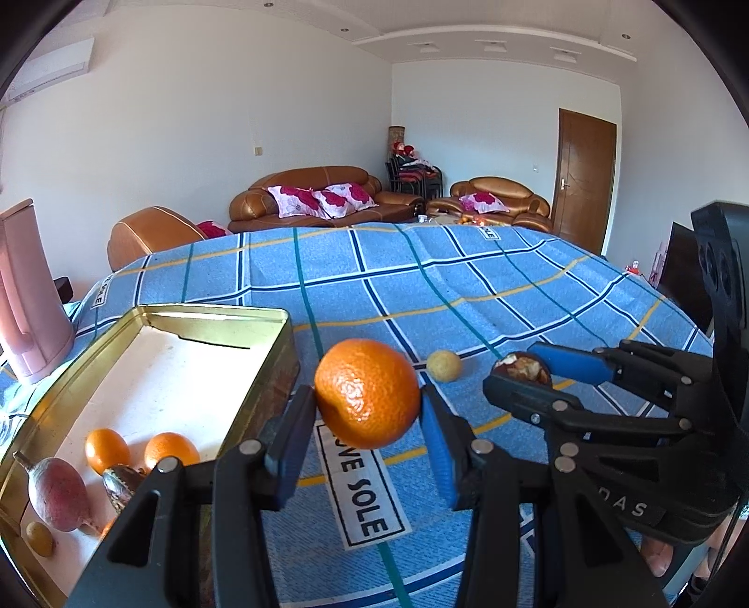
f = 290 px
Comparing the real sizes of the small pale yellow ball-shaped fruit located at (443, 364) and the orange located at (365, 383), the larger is the orange.
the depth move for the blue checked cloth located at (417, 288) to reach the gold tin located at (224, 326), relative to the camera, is closer
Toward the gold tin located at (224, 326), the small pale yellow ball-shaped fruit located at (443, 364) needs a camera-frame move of 18.9 cm to the left, 2.9 cm up and 2.3 cm forward.
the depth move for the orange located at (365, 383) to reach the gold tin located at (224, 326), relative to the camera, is farther
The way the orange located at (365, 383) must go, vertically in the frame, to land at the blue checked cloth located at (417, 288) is up.
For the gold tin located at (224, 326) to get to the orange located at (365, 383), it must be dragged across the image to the right.
